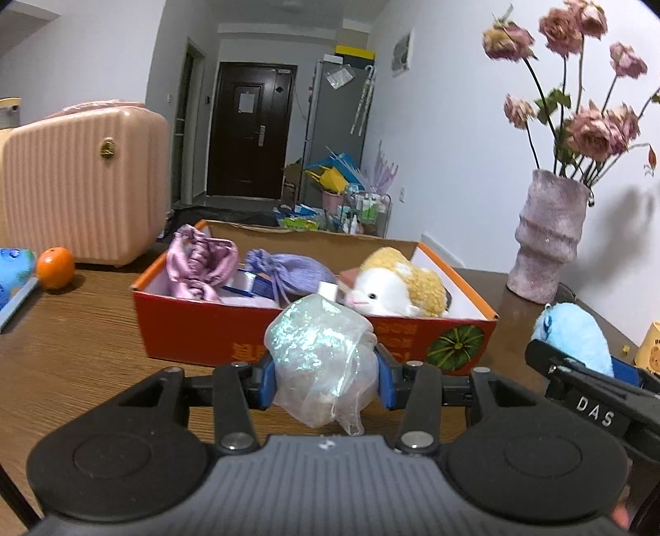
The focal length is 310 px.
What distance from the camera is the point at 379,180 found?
221.9 cm

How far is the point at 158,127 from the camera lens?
369mm

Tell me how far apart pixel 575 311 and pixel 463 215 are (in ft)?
3.514

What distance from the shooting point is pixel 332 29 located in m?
3.291

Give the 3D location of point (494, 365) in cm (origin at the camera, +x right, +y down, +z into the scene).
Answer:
(18.7, 10.2, 30.2)

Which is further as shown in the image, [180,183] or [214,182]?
[214,182]

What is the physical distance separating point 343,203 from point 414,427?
2.257 meters

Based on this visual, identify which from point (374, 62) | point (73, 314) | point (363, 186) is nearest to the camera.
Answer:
point (73, 314)

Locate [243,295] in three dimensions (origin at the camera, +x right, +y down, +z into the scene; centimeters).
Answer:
(-8.3, 1.9, 29.7)

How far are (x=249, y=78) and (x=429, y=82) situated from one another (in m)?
3.400

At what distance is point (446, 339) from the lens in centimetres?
25.4

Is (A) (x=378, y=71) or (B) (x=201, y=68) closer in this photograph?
(A) (x=378, y=71)

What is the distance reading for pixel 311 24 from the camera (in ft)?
10.314

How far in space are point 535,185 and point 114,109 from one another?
67.4 cm

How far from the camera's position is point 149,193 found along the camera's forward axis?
38.0 centimetres

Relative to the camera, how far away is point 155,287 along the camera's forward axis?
0.247 metres

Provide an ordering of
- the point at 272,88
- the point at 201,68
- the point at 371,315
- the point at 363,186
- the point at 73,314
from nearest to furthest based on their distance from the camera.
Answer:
1. the point at 371,315
2. the point at 73,314
3. the point at 363,186
4. the point at 201,68
5. the point at 272,88

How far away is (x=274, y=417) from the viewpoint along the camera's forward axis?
21.2 cm

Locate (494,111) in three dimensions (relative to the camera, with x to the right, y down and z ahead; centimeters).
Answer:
(60.9, -60.1, 89.2)

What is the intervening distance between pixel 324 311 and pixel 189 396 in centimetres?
6.7

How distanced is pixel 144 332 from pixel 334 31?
4624 millimetres

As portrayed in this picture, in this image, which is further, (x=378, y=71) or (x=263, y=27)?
(x=263, y=27)

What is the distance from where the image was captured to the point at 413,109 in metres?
1.627
